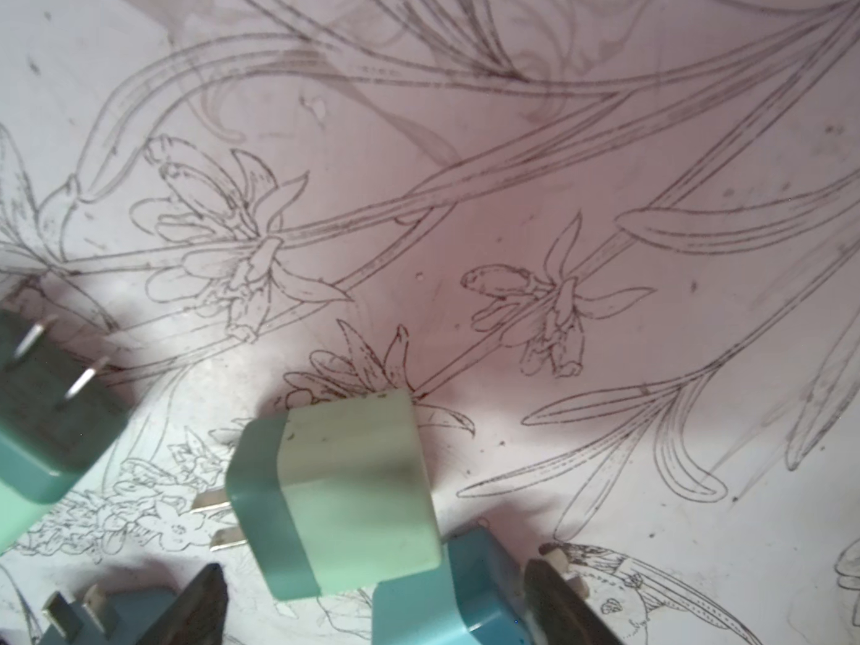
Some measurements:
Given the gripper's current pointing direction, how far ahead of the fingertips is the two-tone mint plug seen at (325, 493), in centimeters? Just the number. 0.9
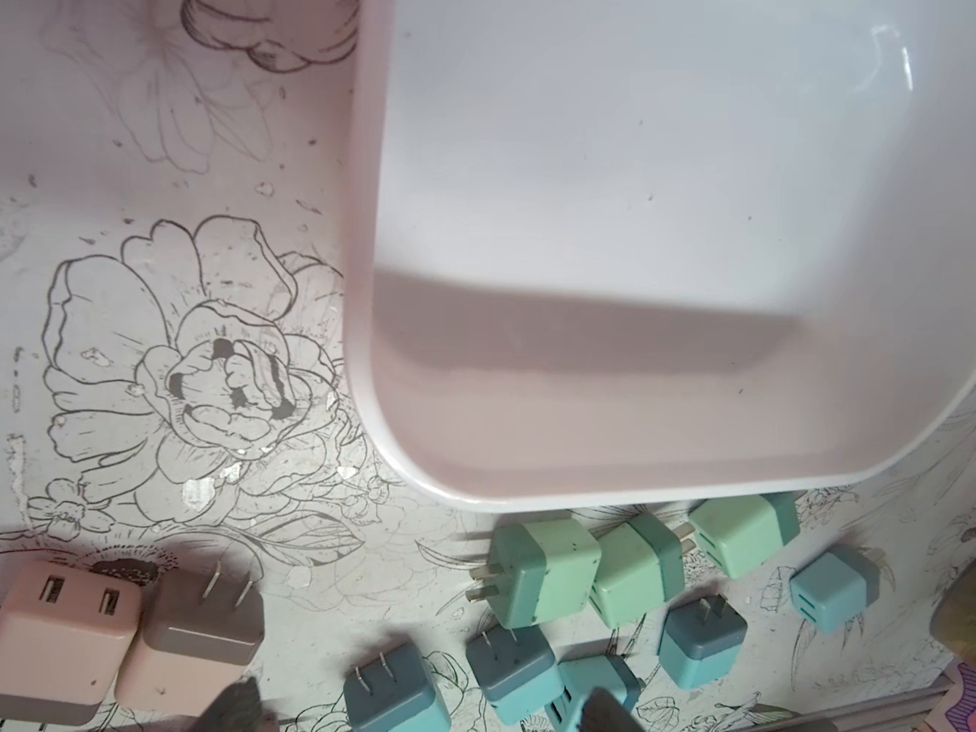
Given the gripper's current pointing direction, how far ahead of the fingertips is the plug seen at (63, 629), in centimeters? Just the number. 5.7
